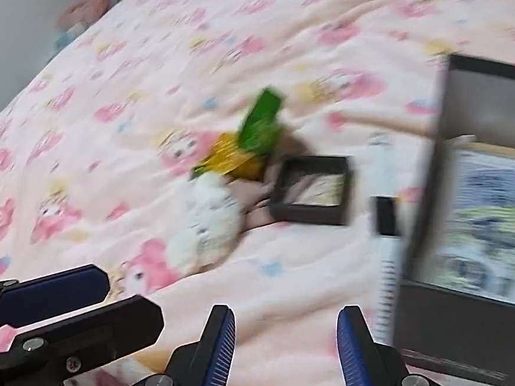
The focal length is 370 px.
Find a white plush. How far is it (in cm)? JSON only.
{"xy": [208, 225], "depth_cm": 30.7}
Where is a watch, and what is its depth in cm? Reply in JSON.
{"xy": [385, 219], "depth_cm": 29.5}
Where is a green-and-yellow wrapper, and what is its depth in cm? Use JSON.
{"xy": [252, 142], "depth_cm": 34.1}
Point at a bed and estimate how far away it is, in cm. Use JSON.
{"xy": [346, 13], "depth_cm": 51.7}
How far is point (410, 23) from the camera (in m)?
0.473
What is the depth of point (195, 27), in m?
0.654
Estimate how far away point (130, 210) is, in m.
0.376
